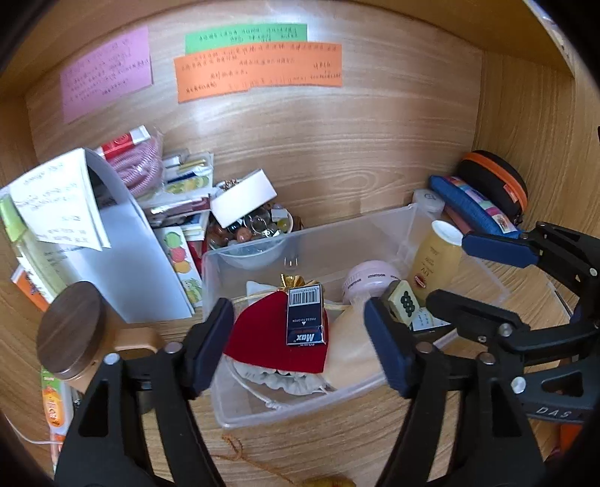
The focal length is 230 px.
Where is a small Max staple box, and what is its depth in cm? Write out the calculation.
Position in the image: (306, 314)
Endpoints: (286, 315), (323, 314)
Size in the image = √((323 - 286)² + (315 - 314)²) = 37 px
True size ≈ 2.8 cm
Distance = focal length × true size / size in the image = 230 × 2.8 / 37 = 17.4 cm
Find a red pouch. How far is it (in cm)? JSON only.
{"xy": [270, 337], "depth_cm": 15.9}
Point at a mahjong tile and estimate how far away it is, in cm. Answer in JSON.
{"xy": [404, 301], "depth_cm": 16.9}
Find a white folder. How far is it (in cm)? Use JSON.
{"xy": [124, 239], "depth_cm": 16.6}
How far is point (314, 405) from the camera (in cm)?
10.9
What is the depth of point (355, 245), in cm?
27.0
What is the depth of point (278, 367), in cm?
14.1
